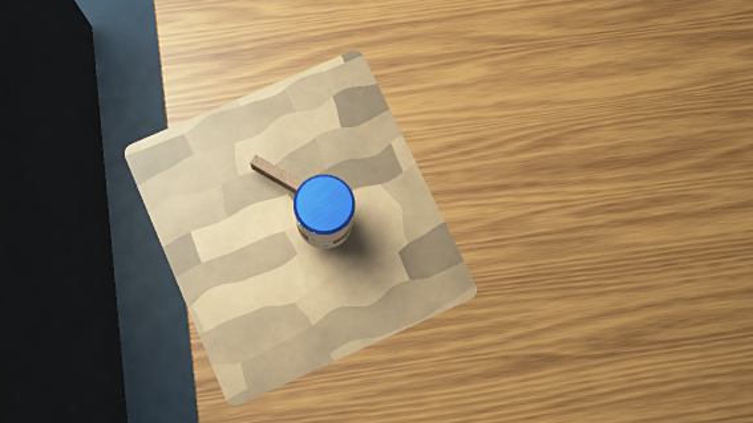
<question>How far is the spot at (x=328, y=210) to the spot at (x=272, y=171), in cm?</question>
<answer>12.7 cm</answer>
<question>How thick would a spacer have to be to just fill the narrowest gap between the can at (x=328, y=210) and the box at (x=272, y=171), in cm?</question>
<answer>0.9 cm</answer>
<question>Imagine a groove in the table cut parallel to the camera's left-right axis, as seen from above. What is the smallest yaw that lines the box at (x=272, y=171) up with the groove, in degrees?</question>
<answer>30 degrees</answer>
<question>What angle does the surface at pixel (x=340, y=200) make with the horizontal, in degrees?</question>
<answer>0 degrees</answer>
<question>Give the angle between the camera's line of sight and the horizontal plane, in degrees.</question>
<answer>77 degrees</answer>
